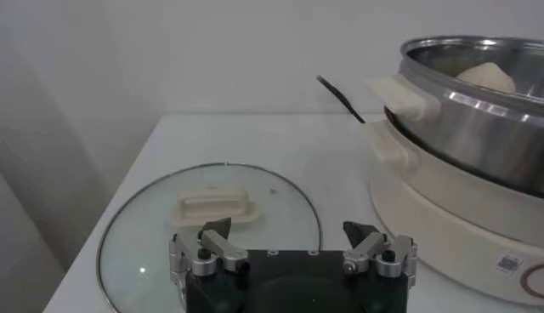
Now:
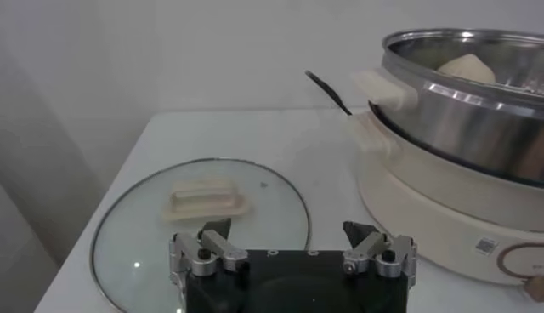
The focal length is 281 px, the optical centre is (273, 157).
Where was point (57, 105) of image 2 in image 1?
[68, 106]
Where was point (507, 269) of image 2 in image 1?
[531, 289]
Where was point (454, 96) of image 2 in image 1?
[476, 106]
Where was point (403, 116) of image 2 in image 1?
[421, 126]
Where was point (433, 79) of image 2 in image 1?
[455, 88]
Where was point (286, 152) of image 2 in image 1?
[296, 159]
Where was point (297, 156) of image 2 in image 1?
[307, 163]
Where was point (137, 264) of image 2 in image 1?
[143, 270]
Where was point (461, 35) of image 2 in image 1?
[482, 43]
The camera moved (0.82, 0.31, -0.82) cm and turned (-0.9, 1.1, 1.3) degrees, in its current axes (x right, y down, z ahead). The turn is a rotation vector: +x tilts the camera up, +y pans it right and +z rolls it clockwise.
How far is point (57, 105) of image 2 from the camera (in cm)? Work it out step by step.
In image 1: (68, 106)
Lens distortion: small
With the camera's turn undone = (68, 106) rotated by (0.9, -1.1, -1.3) degrees = (58, 105)
Parallax in x = 58 - 57 = 1 px, too small to triangulate
Estimated depth ~ 61.3 cm
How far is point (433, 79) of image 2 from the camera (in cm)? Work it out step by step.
In image 1: (455, 88)
Lens distortion: small
With the camera's turn undone = (455, 88) rotated by (0.9, -1.1, -1.3) degrees = (447, 80)
Parallax in x = 447 - 433 = 14 px
Pixels from centre = 447 - 273 = 174 px
Depth = (focal length * move right - pixels from centre * move ahead) / parallax = (281 * 0.82 - 174 * (-0.82)) / 14 = (230.42 - (-142.68)) / 14 = 373.1 / 14 = 26.7 cm
